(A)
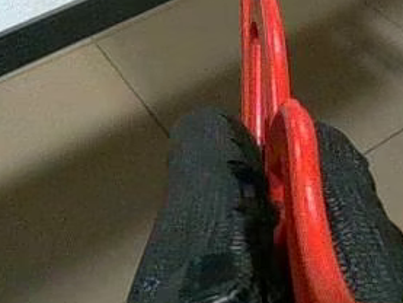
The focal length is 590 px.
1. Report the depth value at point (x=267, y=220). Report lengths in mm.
67
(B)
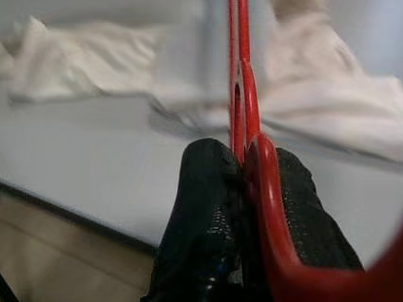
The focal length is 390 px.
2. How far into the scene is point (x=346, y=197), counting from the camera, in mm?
252
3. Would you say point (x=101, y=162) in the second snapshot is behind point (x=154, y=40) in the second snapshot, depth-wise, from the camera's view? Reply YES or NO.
NO
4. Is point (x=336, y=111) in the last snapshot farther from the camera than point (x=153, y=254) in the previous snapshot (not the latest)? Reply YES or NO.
YES
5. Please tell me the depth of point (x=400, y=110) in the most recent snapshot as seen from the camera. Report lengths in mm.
282
